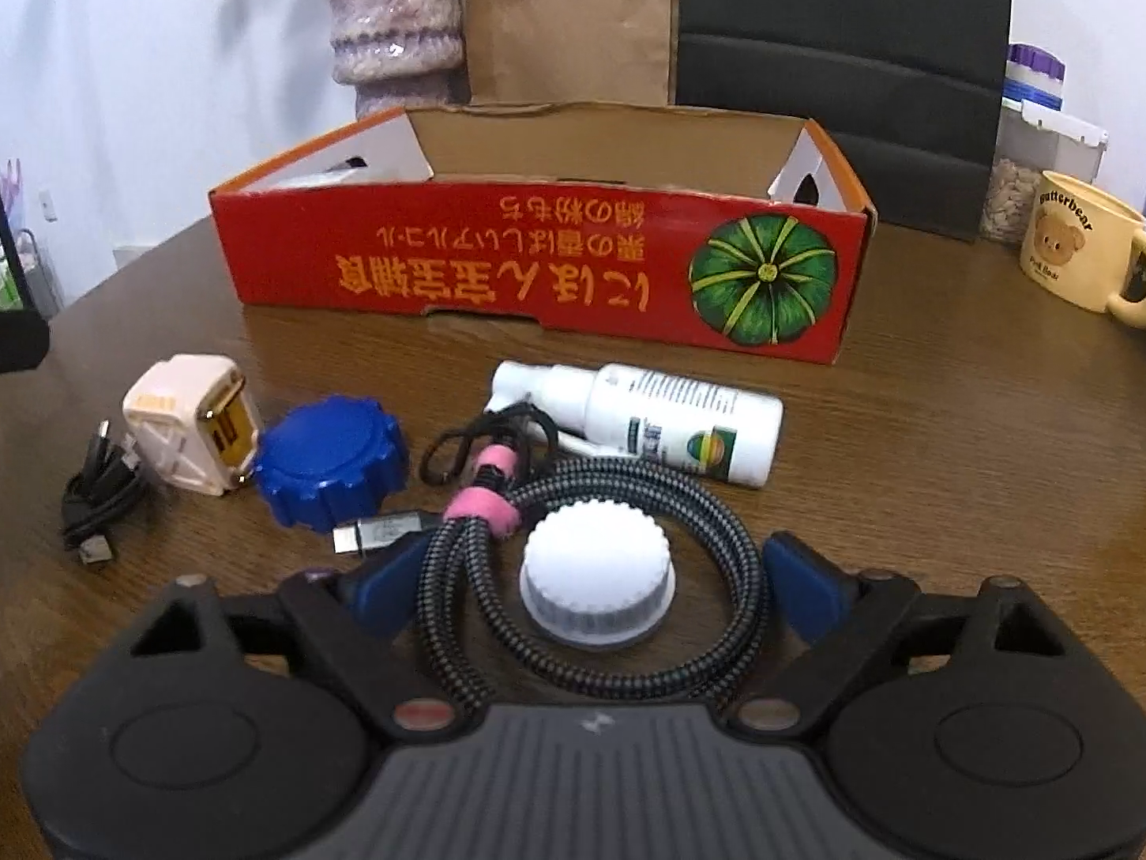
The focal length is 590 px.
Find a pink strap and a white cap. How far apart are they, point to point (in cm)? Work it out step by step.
Pink strap: pixel (486, 504), depth: about 14.5 cm
White cap: pixel (595, 576), depth: about 14.2 cm
Gap across the image: about 3.3 cm
Depth gap = 14.5 - 14.2 = 0.3 cm
Total distance = sqrt(gap across the image^2 + depth gap^2) = sqrt(3.3^2 + 0.3^2) = 3.3 cm
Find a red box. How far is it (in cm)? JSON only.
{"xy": [644, 223], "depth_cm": 22.1}
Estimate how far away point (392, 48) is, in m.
0.437
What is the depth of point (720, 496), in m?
0.184
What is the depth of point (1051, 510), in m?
0.171
